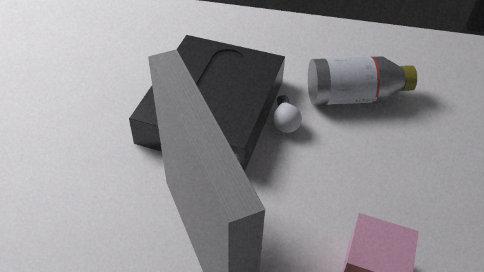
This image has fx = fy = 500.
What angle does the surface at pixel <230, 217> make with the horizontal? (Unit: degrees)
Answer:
1
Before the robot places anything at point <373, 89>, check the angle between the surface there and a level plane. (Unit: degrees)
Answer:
74
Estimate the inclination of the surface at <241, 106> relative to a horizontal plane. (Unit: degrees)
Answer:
0
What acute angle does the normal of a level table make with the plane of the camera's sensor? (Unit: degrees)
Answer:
48
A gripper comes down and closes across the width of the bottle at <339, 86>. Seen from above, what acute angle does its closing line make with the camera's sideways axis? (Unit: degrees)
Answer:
84
